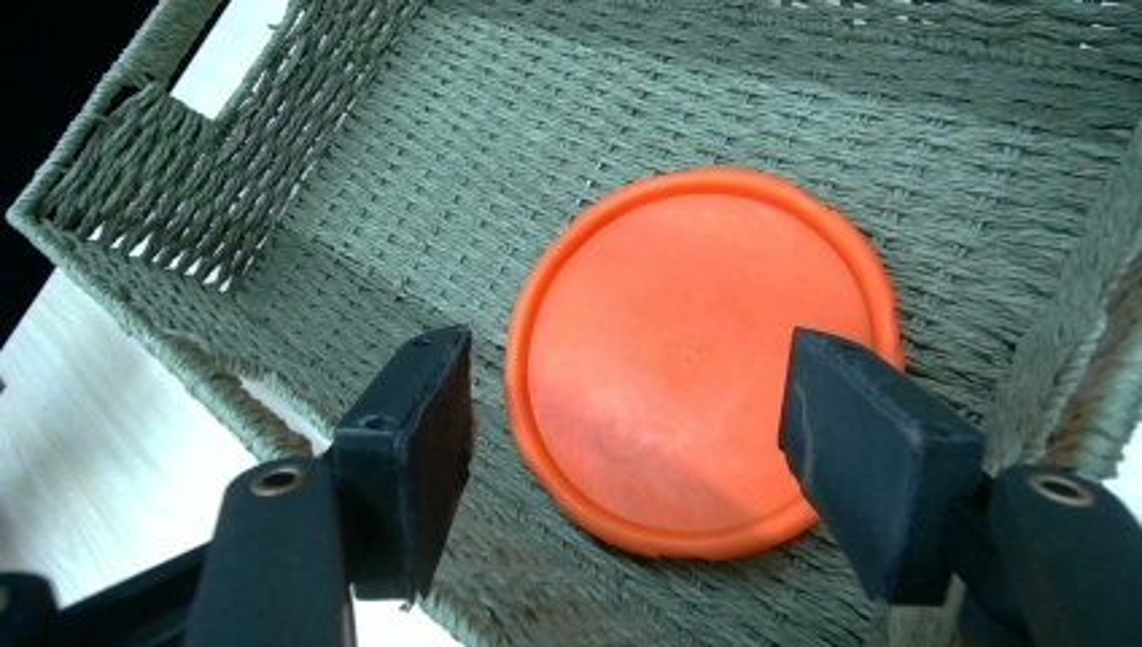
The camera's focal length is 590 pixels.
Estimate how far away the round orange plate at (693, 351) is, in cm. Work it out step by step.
Actual size ≈ 14.8 cm
Edges: (595, 536), (791, 186)
Size in the image = sqrt((791 - 595)^2 + (536 - 186)^2) = 401 px
Distance from the camera = focal length * actual size / size in the image = 590 * 14.8 / 401 = 21.8 cm
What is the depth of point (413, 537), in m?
0.073
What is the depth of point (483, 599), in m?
0.130
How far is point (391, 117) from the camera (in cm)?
35.9
